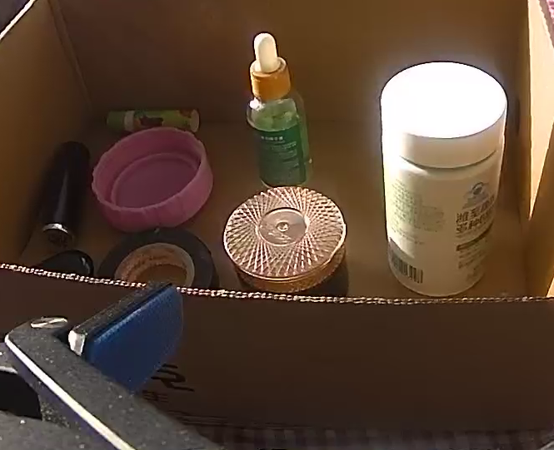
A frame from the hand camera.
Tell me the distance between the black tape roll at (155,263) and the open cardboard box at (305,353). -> 5.4 inches
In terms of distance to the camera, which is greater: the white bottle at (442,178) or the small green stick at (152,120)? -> the small green stick
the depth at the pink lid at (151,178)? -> 14.1 inches
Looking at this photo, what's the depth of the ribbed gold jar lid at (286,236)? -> 10.6 inches
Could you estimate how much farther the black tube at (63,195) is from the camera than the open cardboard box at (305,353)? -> 5.9 inches
